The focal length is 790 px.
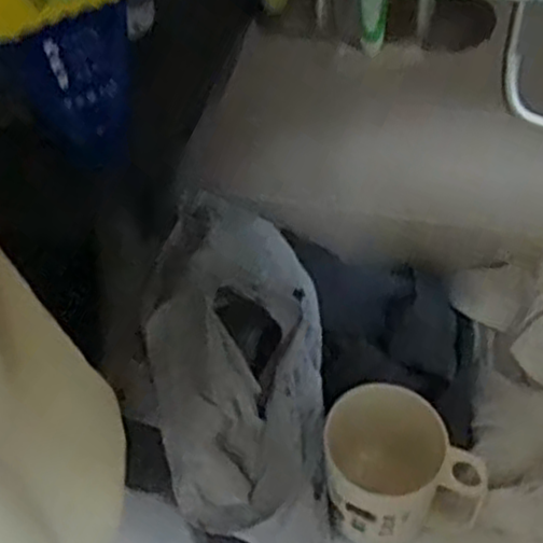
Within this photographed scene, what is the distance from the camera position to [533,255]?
56.9cm

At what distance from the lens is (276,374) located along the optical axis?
0.54m

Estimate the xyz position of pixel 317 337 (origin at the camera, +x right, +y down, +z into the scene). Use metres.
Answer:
(0.032, 0.046, 0.573)

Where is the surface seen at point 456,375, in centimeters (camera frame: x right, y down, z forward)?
(13.4, 7.5, 58.9)

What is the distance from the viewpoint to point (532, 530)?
56.8 cm

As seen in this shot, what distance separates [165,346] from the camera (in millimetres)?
512

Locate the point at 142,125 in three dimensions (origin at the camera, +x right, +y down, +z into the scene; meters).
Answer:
(-0.079, -0.090, 0.480)

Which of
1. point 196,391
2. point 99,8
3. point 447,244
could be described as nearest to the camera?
point 99,8

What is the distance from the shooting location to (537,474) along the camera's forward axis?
0.56 m

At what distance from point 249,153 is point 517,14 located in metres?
0.28

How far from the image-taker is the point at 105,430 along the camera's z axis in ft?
1.45

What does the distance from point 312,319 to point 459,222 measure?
124 millimetres

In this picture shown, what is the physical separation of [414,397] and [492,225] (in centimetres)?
13.1

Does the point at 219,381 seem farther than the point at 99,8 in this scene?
Yes

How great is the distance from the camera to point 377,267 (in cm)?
60.1

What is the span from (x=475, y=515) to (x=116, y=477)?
0.27 metres

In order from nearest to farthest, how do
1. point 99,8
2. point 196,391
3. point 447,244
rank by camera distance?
1. point 99,8
2. point 196,391
3. point 447,244

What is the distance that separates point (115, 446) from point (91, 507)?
0.04 metres

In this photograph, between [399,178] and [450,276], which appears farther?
[450,276]

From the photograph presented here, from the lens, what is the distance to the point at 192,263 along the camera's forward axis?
52.7cm

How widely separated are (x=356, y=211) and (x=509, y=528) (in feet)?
0.80

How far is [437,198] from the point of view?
0.55 metres
